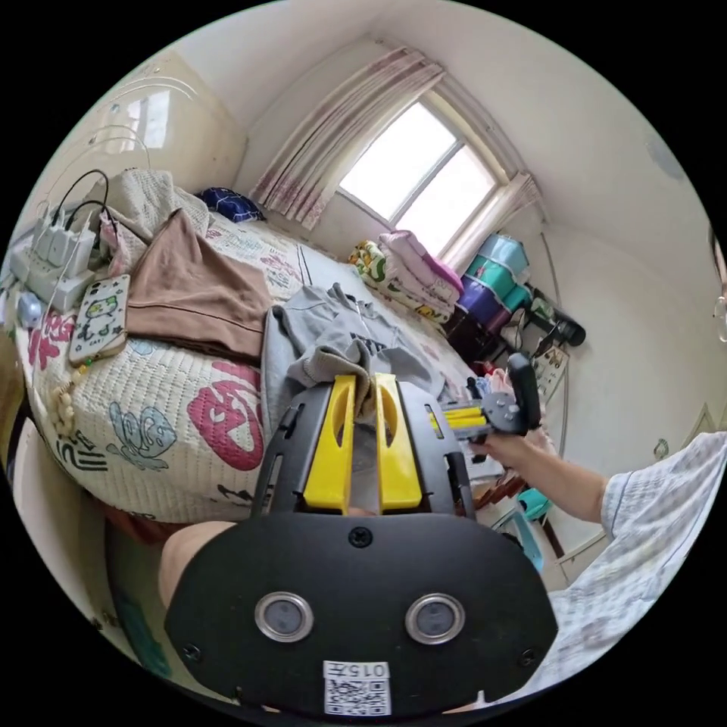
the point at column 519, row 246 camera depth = 2.04 m
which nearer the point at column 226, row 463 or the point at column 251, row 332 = the point at column 226, row 463
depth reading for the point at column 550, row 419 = 2.18 m
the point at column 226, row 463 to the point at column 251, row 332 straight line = 0.29 m
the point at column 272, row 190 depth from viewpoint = 1.60 m
